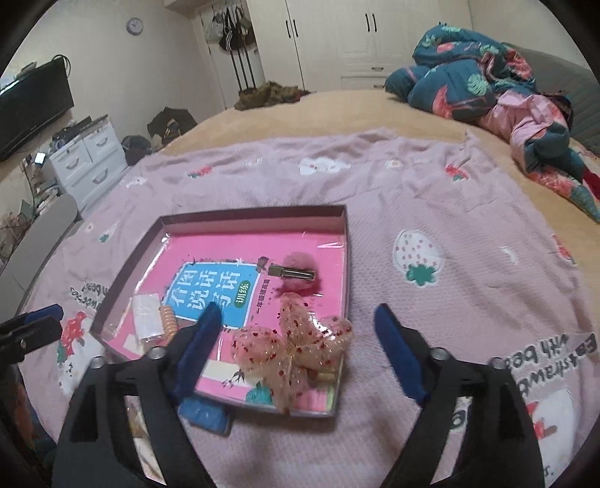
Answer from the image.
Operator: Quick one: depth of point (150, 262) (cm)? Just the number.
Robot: 31.6
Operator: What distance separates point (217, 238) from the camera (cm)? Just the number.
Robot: 32.8
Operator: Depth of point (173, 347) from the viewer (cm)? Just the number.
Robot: 7.5
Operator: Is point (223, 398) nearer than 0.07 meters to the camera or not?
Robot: no
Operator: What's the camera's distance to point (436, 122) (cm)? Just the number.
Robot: 62.5
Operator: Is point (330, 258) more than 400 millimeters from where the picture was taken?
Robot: no
